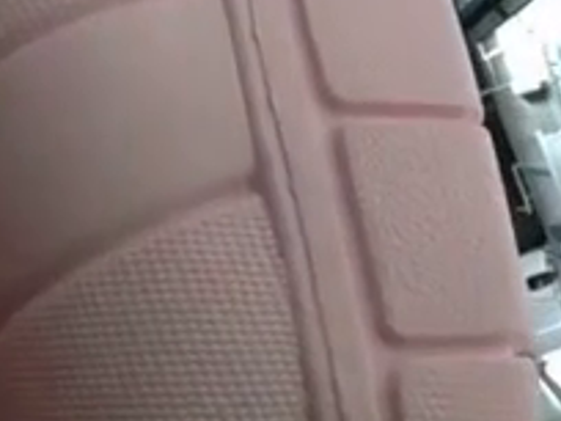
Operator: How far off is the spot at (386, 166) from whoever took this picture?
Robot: That's 8.9 centimeters.
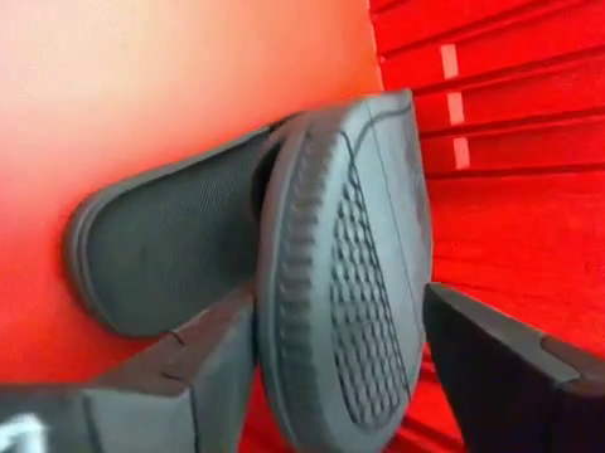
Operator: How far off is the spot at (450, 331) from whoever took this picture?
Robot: That's 8.9 centimeters.
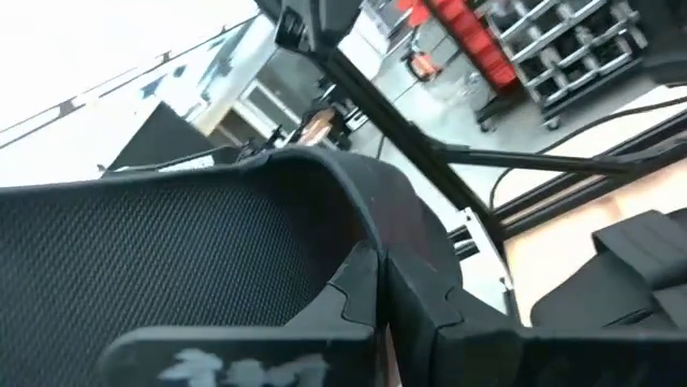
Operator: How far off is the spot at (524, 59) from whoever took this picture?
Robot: That's 187.3 centimeters.
